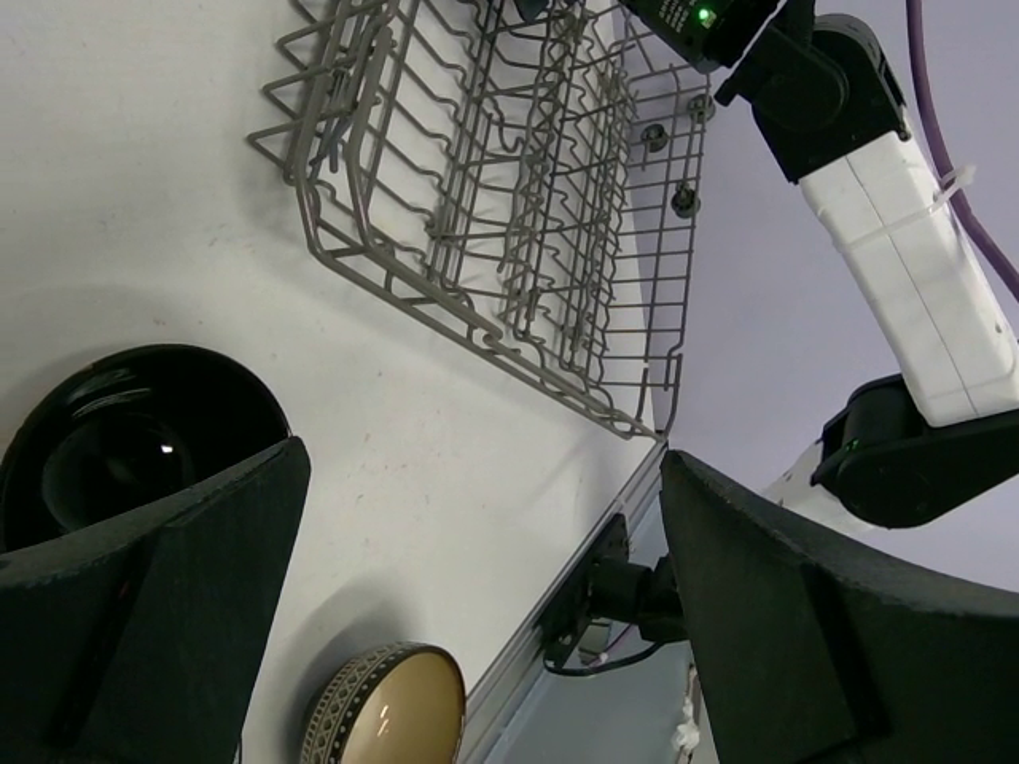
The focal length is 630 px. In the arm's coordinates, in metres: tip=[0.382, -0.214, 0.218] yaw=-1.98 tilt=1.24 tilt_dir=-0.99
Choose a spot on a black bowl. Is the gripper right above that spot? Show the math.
Black bowl: at (156, 417)
Where the gripper would land: (104, 434)
Gap right in the picture ≈ 0.020 m
Gap up in the picture ≈ 0.007 m
Picture right, in the arm's axes = (cos(yaw), sin(yaw)) = (cos(-1.98), sin(-1.98)) = (-0.398, -0.917)
Picture up, in the arm's axes = (-sin(yaw), cos(yaw)) = (0.917, -0.398)
Move = gap right · picture right + gap up · picture up = 0.020 · (-0.398, -0.917) + 0.007 · (0.917, -0.398) = (-0.002, -0.021) m
Target = tip + move = (0.382, -0.214) + (-0.002, -0.021) = (0.380, -0.235) m
Distance to move = √((-0.002)² + (-0.021)²) = 0.021 m
Lined up (within 0.02 m)? 0.021 ≥ 0.02, so no
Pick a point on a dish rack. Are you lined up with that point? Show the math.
Dish rack: at (494, 167)
Where the gripper would land: (104, 434)
Gap right in the picture ≈ 0.291 m
Gap up in the picture ≈ 0.207 m
Picture right, in the arm's axes = (cos(yaw), sin(yaw)) = (cos(-1.98), sin(-1.98)) = (-0.398, -0.917)
Picture up, in the arm's axes = (-sin(yaw), cos(yaw)) = (0.917, -0.398)
Move = gap right · picture right + gap up · picture up = 0.291 · (-0.398, -0.917) + 0.207 · (0.917, -0.398) = (0.074, -0.349) m
Target = tip + move = (0.382, -0.214) + (0.074, -0.349) = (0.456, -0.563) m
Distance to move = √(0.074² + (-0.349)²) = 0.357 m
Lined up (within 0.02 m)? 0.357 ≥ 0.02, so no
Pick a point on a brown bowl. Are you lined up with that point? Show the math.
Brown bowl: at (390, 707)
Where the gripper would land: (104, 434)
Gap right in the picture ≈ 0.179 m
Gap up in the picture ≈ -0.180 m
Picture right, in the arm's axes = (cos(yaw), sin(yaw)) = (cos(-1.98), sin(-1.98)) = (-0.398, -0.917)
Picture up, in the arm's axes = (-sin(yaw), cos(yaw)) = (0.917, -0.398)
Move = gap right · picture right + gap up · picture up = 0.179 · (-0.398, -0.917) + (-0.180) · (0.917, -0.398) = (-0.236, -0.093) m
Target = tip + move = (0.382, -0.214) + (-0.236, -0.093) = (0.146, -0.307) m
Distance to move = √((-0.236)² + (-0.093)²) = 0.254 m
Lined up (within 0.02 m)? 0.254 ≥ 0.02, so no
